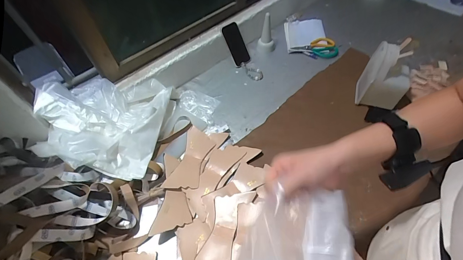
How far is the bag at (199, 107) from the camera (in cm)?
88.1
